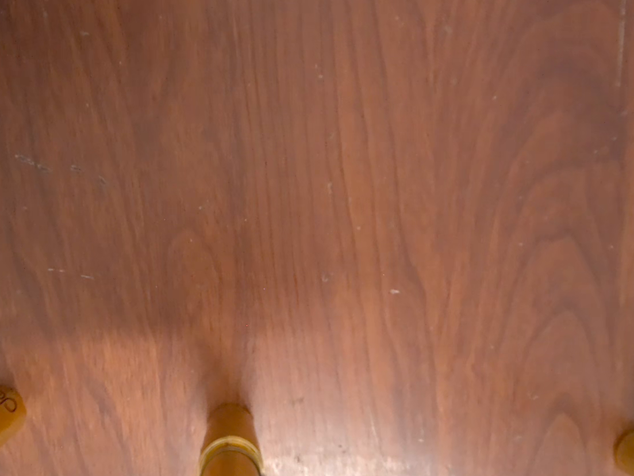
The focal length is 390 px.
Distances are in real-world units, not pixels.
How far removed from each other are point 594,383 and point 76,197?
0.20 m

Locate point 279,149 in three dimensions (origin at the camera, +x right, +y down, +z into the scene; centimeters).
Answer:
(-1.5, -2.8, 14.1)

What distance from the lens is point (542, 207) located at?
0.531 feet

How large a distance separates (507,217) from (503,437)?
79 mm

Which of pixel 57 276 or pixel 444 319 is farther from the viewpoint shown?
pixel 444 319

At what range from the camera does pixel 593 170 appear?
16.5 cm

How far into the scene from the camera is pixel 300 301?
5.66 inches

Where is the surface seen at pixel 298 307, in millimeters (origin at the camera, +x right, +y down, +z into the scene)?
(-8, 24, 144)

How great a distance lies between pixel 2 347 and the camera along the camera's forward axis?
12.0 cm

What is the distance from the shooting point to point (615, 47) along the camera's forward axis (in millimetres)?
165

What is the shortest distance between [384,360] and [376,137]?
0.250 ft

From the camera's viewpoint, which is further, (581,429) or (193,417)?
(581,429)

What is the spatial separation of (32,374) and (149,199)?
7.6 centimetres

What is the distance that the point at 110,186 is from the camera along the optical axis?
0.419 ft

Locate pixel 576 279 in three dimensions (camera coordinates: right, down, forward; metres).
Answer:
(0.092, 0.016, 0.165)

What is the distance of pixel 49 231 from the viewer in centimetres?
12.3

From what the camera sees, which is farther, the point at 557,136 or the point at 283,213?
the point at 557,136

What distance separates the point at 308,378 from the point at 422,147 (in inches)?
3.48

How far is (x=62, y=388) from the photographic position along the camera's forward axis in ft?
0.41

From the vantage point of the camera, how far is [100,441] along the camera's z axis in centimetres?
12.8

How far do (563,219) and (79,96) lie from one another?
0.18 metres
